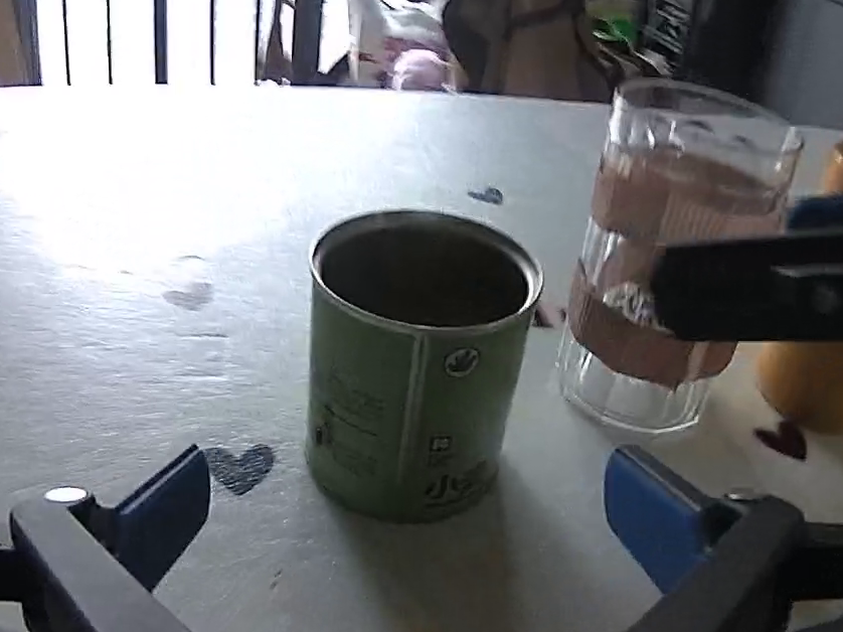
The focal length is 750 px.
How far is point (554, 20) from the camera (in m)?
1.025
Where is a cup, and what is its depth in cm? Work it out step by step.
Position in the image: (388, 462)
Opposite edges: (419, 520), (428, 212)
Size in the image = √((428 − 419)² + (520 − 212)²) = 308 px
Real size ≈ 10.4 cm
Distance = focal length × real size ÷ size in the image = 750 × 10.4 ÷ 308 = 25.3 cm
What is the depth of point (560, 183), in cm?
50.2
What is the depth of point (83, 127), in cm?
51.4
